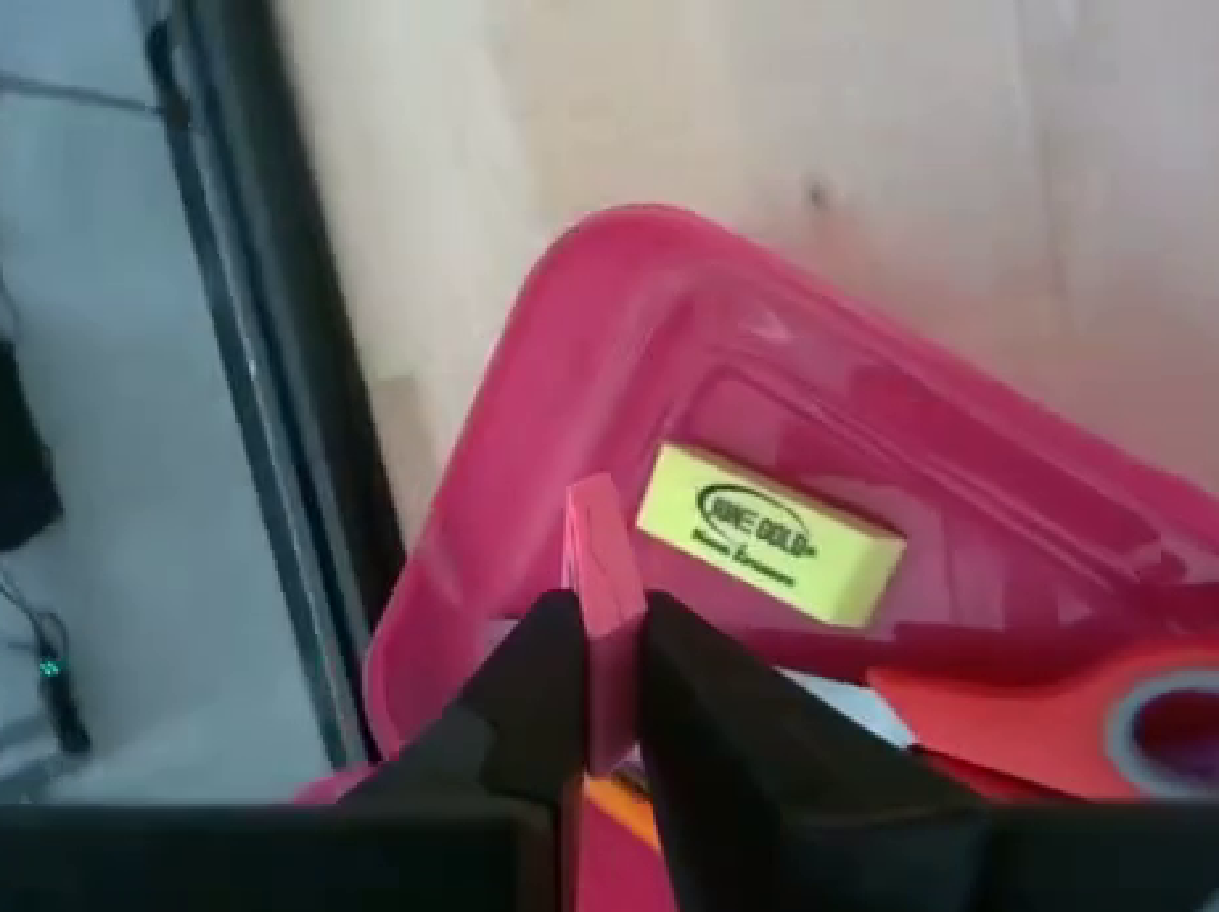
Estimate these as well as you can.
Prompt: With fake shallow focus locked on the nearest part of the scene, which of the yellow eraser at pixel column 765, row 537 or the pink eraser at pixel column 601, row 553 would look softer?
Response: the yellow eraser

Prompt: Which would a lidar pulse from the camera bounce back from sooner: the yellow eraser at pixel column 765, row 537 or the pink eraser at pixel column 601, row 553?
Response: the pink eraser

